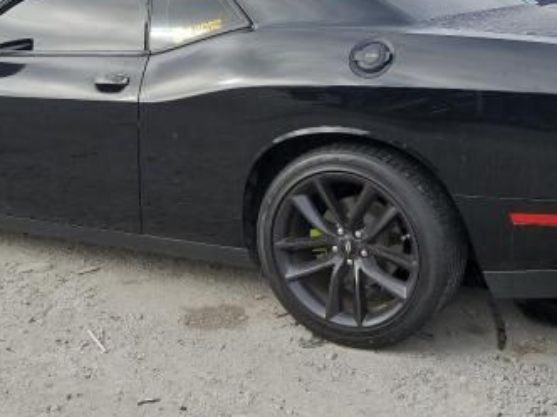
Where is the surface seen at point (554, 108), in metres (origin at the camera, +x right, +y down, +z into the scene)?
(0.83, -0.30, 2.48)

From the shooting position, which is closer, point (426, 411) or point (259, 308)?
point (426, 411)

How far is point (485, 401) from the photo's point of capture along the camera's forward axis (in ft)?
8.80

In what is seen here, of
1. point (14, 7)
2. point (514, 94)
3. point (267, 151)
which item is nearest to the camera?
point (514, 94)

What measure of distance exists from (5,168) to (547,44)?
2.37 m

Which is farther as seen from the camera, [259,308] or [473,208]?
[259,308]

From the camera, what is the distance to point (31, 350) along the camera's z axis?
10.1 feet

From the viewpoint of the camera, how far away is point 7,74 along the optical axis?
359 centimetres

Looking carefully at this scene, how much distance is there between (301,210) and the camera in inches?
116

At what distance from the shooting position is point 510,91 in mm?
2530

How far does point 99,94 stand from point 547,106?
1739 millimetres

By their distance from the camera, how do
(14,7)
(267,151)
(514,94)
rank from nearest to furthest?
1. (514,94)
2. (267,151)
3. (14,7)

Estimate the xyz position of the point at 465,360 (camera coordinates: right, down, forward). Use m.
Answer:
(0.66, 0.53, 2.94)

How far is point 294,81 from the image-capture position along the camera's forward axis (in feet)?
9.40

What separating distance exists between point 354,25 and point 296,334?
119 cm

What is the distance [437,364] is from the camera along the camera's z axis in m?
2.91

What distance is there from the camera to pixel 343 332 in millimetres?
2983

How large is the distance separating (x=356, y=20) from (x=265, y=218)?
0.79 metres

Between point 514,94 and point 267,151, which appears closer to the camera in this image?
point 514,94

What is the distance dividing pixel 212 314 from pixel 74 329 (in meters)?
0.55

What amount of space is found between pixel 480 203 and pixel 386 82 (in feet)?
1.63

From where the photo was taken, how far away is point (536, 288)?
107 inches

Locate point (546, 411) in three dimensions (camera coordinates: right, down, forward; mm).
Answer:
(827, 626, 2608)
